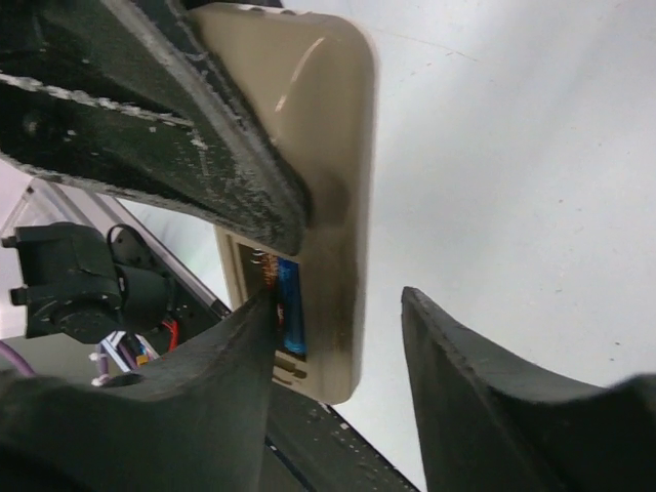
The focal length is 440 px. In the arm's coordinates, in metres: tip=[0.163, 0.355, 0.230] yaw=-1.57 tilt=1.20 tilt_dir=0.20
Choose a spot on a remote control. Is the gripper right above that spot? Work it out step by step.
Remote control: at (338, 154)
Spot straight below the gripper: (339, 298)
Error right in the image ≈ 0.026 m
Error up in the image ≈ 0.023 m
Image right, in the arm's axes = (cos(yaw), sin(yaw)) = (cos(-1.57), sin(-1.57)) = (0.001, -1.000)
Image up, in the arm's axes = (-sin(yaw), cos(yaw)) = (1.000, 0.001)
Move = error right × image right + error up × image up = 0.026 × (0.001, -1.000) + 0.023 × (1.000, 0.001) = (0.023, -0.026) m
Goal = tip + move = (0.163, 0.355) + (0.023, -0.026) = (0.186, 0.329) m
Distance to move = √(0.023² + (-0.026)²) = 0.035 m
Lined up (within 0.02 m)? 0.035 ≥ 0.02, so no
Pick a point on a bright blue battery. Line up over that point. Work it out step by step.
Bright blue battery: at (289, 308)
Spot straight below the gripper: (339, 298)
Error right in the image ≈ -0.008 m
Error up in the image ≈ -0.005 m
Image right, in the arm's axes = (cos(yaw), sin(yaw)) = (cos(-1.57), sin(-1.57)) = (0.001, -1.000)
Image up, in the arm's axes = (-sin(yaw), cos(yaw)) = (1.000, 0.001)
Move = error right × image right + error up × image up = -0.008 × (0.001, -1.000) + (-0.005) × (1.000, 0.001) = (-0.005, 0.008) m
Goal = tip + move = (0.163, 0.355) + (-0.005, 0.008) = (0.158, 0.363) m
Distance to move = √((-0.005)² + 0.008²) = 0.009 m
Lined up to begin with (within 0.02 m)? 0.009 < 0.02, so yes
